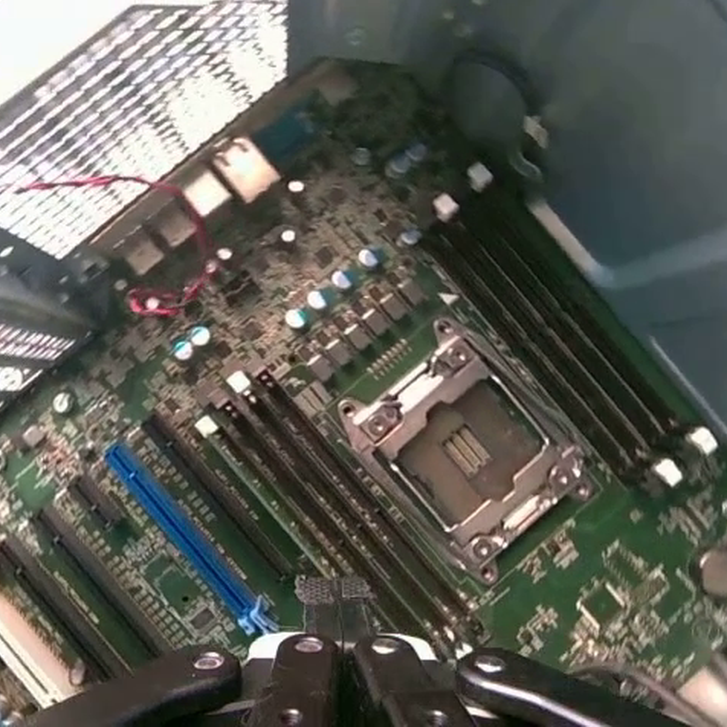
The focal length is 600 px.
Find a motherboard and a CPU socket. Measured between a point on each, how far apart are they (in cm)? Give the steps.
Motherboard: pixel (396, 428), depth ~ 25.7 cm
CPU socket: pixel (471, 452), depth ~ 26.7 cm
Gap in the image plane ~ 3.7 cm
Depth gap = 26.7 - 25.7 = 1.0 cm
Straight-line distance = sqrt(gap in the image plane**2 + depth gap**2) = sqrt(3.7**2 + 1.0**2) = 3.8 cm
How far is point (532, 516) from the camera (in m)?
0.261
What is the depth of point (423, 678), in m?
0.087
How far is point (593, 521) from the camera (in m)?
0.267
